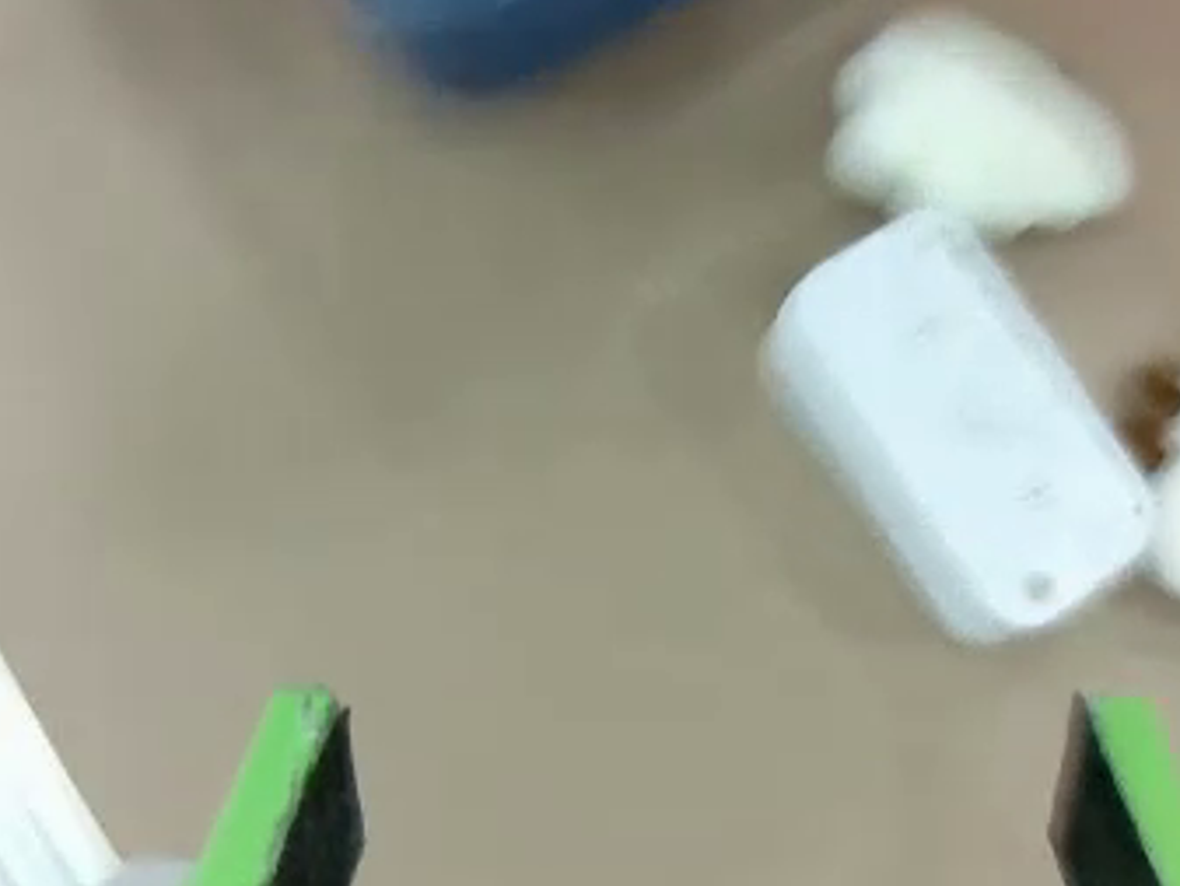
Query: Hey, how wide's the white casing at (919,376)?
(1) 0.082 m (2) 0.156 m
Result: 1
Query: What is the length of the white casing at (919,376) at its widest or tallest, whichever is longer?
(1) 0.033 m (2) 0.136 m (3) 0.016 m (4) 0.067 m
Result: 2
